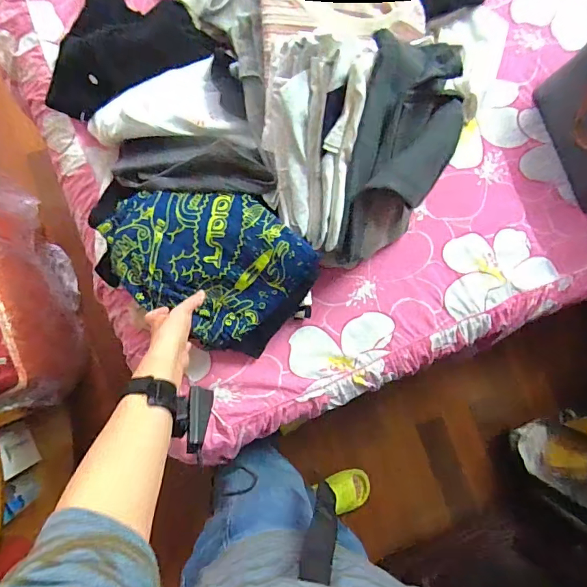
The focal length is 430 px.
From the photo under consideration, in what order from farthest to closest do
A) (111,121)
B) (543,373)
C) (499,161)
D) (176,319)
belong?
(543,373) → (499,161) → (111,121) → (176,319)

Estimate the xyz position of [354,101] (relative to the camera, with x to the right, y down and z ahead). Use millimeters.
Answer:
(77, -241, 544)

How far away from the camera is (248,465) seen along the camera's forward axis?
80.4 cm

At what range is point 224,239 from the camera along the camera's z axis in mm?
624

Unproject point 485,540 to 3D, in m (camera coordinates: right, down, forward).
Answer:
(0.571, 0.736, 1.289)

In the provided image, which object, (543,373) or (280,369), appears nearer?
(280,369)

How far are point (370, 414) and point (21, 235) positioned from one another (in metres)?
1.114

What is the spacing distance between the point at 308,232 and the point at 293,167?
0.095 metres

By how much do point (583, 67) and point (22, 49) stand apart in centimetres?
95.2

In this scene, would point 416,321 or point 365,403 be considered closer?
point 416,321

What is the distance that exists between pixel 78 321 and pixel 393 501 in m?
1.093

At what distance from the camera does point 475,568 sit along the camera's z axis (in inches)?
50.75

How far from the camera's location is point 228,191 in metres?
0.626

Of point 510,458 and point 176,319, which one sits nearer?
point 176,319

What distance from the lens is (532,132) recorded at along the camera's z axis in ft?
2.684

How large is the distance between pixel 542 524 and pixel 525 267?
91.8cm

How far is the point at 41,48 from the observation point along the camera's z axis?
761 millimetres

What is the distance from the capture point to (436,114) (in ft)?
2.101

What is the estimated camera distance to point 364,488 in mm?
1293

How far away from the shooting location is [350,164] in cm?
59.1

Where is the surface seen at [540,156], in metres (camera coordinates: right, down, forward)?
(0.466, -0.258, 0.816)

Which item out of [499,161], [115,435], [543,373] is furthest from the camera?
[543,373]

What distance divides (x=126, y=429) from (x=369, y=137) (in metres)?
0.461
